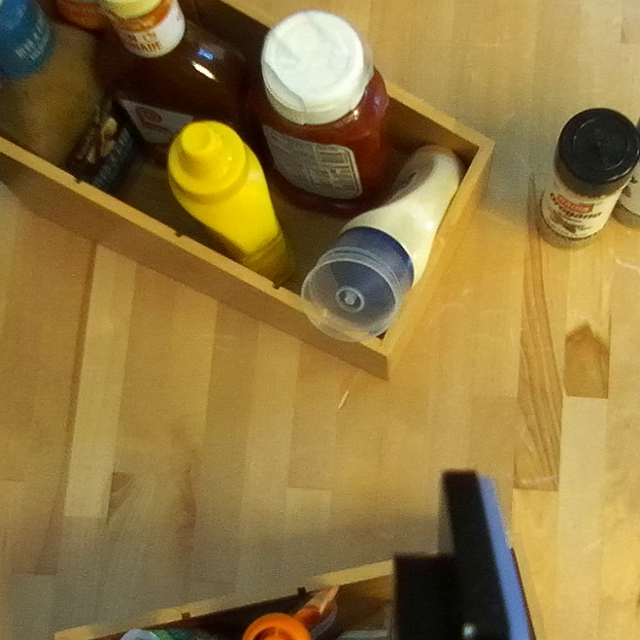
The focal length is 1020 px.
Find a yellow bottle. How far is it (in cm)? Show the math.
Pixel: (219, 185)
Edges: (207, 227), (264, 179)
Size in pixels = sqrt((264 - 207)^2 + (227 - 179)^2) = 75 px
True size: about 3.9 cm
Depth = focal length * true size / size in pixels = 1020 * 3.9 / 75 = 53.0 cm
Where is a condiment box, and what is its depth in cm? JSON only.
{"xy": [136, 222], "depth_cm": 57.2}
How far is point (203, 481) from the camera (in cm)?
64.5
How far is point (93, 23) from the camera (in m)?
0.558
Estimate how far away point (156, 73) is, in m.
0.532
